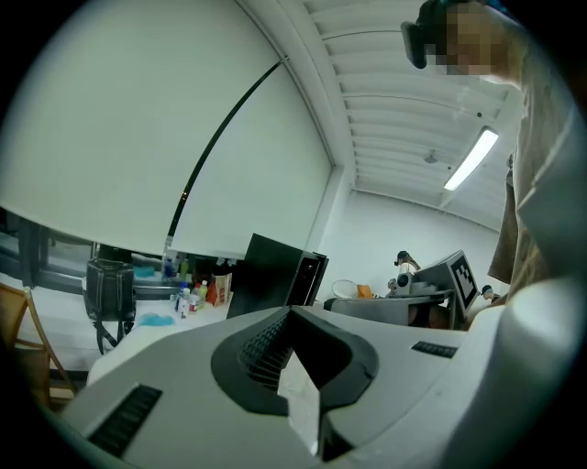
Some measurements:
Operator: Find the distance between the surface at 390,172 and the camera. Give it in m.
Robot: 2.16
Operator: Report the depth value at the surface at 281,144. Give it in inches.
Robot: 43
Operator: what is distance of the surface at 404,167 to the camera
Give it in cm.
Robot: 184
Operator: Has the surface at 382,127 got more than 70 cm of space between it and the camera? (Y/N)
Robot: Y
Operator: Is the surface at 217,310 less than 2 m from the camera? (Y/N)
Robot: Y
